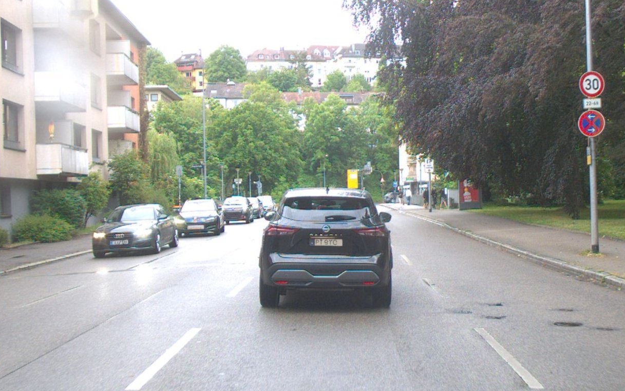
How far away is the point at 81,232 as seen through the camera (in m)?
37.0

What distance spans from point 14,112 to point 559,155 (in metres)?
21.8

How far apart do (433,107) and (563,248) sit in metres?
23.8

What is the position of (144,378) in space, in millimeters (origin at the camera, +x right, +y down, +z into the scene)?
(-1413, 1469, 7096)

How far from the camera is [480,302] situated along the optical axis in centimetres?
1191

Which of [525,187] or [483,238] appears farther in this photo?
[525,187]

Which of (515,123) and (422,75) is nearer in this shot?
(515,123)

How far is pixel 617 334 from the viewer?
29.2 feet

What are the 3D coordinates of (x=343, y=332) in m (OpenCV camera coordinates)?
(0.37, 1.54, 9.74)

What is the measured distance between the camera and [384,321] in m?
10.2

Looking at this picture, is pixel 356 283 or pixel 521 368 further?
pixel 356 283

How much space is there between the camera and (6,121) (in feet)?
102

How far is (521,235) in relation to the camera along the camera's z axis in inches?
1078

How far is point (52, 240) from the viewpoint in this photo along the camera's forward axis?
3202 centimetres

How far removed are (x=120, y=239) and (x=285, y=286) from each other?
1474 cm

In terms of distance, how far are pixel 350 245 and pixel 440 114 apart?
1057 inches

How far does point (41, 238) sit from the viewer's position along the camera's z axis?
31.6m

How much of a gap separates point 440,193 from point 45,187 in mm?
37794

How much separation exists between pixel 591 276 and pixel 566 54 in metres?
13.9

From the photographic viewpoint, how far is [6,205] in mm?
31781

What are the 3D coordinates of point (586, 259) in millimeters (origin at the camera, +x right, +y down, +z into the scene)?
(6005, 1336, 17844)

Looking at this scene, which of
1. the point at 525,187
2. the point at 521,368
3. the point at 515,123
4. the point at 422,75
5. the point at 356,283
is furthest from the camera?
the point at 525,187

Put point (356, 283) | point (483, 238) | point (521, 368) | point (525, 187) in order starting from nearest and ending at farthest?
point (521, 368) < point (356, 283) < point (483, 238) < point (525, 187)
